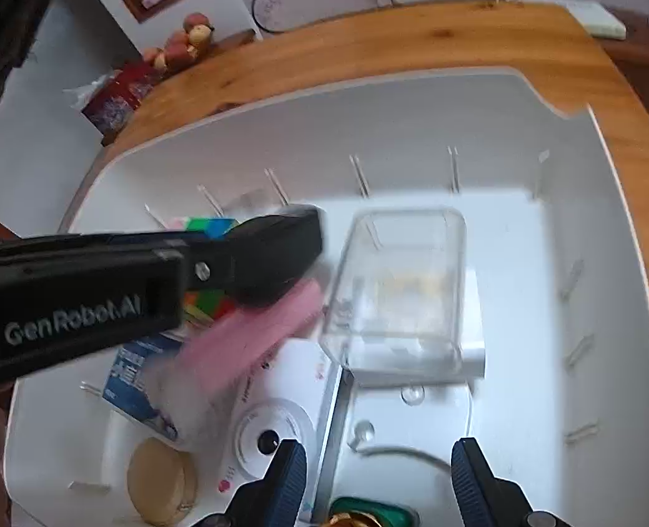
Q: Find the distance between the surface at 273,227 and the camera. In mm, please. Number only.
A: 173
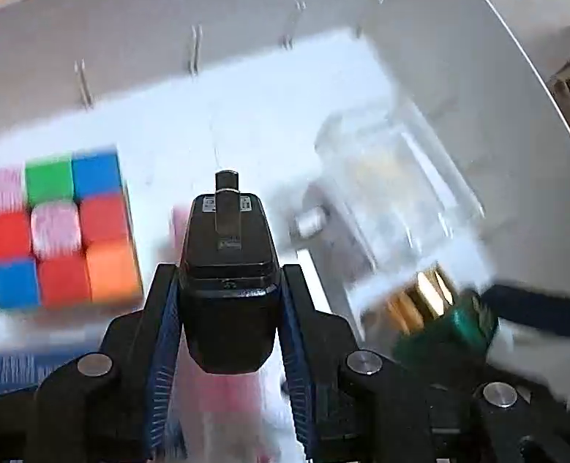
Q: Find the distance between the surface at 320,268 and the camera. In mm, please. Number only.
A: 200
